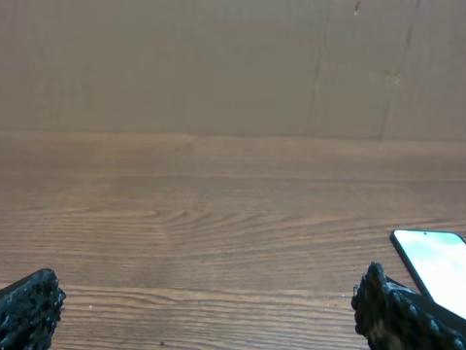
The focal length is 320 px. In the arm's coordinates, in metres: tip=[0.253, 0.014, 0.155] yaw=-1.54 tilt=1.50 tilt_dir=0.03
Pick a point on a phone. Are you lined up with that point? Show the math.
Phone: at (453, 277)
Going straight down, the gripper lands: below the picture
Error right in the picture: about 0.240 m
Error up in the picture: about 0.150 m
Picture right, in the arm's axes = (cos(yaw), sin(yaw)) = (cos(-1.54), sin(-1.54)) = (0.031, -1.000)
Picture up, in the arm's axes = (-sin(yaw), cos(yaw)) = (1.000, 0.031)
Move = error right * picture right + error up * picture up = 0.240 * (0.031, -1.000) + 0.150 * (1.000, 0.031) = (0.157, -0.235) m
Goal = tip + move = (0.253, 0.014) + (0.157, -0.235) = (0.410, -0.221) m
Distance to move = sqrt(0.157^2 + (-0.235)^2) = 0.283 m
Lined up (within 0.02 m)? 0.283 >= 0.02, so no
